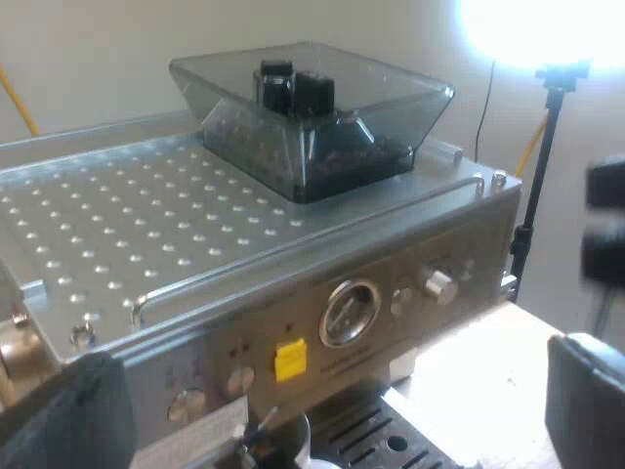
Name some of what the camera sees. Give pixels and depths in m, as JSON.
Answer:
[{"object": "round gauge", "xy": [350, 313], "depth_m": 0.345}, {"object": "light stand", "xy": [536, 186], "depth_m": 1.104}, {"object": "espresso machine", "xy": [294, 294], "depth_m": 0.303}, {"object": "yellow tag", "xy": [290, 359], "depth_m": 0.316}, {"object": "slotted drip tray", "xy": [372, 439], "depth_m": 0.551}]

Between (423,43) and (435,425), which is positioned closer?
(435,425)

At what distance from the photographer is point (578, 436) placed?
0.10 meters

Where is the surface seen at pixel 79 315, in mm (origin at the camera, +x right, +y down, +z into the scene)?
(-107, 29, 265)

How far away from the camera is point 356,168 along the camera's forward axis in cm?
37.5

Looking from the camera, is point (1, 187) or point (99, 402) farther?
point (1, 187)

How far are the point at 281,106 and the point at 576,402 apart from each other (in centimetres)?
31.7

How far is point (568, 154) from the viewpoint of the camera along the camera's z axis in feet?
4.62

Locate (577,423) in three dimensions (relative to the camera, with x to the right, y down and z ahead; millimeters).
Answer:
(45, 31, 105)

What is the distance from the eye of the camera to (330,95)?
36.6 centimetres

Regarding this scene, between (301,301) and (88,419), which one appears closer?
(88,419)

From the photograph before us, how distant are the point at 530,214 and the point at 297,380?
0.91m

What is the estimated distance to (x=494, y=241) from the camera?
40.8cm

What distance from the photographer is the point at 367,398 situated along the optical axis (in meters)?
0.59

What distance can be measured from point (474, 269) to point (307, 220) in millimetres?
132

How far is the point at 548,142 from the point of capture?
40.72 inches

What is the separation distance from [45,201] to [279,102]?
158 mm

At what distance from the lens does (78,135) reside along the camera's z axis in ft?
1.50
